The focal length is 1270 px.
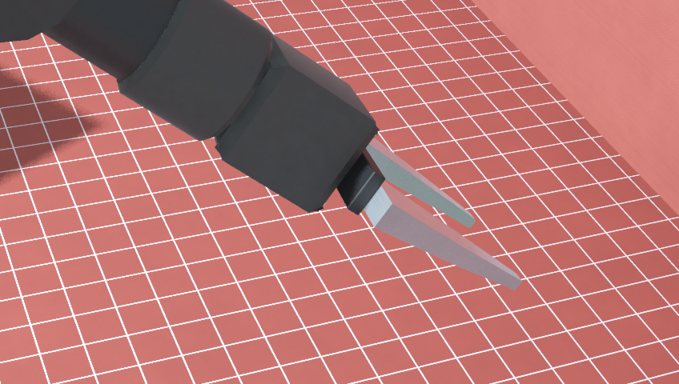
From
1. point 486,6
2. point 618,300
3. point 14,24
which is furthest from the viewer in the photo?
point 486,6

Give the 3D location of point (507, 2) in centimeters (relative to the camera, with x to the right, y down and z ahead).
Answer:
(14.6, -16.6, 111.1)

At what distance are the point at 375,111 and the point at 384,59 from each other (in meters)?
0.081

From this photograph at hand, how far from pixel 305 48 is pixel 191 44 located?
59.9 centimetres

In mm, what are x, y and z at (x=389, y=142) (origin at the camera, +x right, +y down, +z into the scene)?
(38, -38, 977)

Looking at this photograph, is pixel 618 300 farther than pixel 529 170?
No

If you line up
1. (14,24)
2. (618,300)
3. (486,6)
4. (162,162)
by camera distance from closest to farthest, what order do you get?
(14,24), (618,300), (162,162), (486,6)

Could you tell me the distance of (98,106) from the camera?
3.224 ft

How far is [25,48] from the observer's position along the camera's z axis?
104.0 centimetres

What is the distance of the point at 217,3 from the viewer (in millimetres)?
496

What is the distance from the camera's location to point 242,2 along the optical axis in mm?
1131

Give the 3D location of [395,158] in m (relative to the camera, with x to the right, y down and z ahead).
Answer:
(0.026, -0.016, 0.591)

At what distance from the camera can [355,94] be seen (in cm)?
53.9

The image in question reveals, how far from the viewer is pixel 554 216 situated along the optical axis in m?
0.920

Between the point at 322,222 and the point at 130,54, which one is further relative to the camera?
the point at 322,222

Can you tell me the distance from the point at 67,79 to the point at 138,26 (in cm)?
54.8

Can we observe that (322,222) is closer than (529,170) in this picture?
Yes

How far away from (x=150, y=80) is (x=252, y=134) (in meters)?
0.045

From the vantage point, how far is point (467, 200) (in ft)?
3.038

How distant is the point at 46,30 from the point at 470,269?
7.56 inches

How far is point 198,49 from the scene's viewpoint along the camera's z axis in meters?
0.484

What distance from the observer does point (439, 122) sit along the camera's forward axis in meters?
1.004
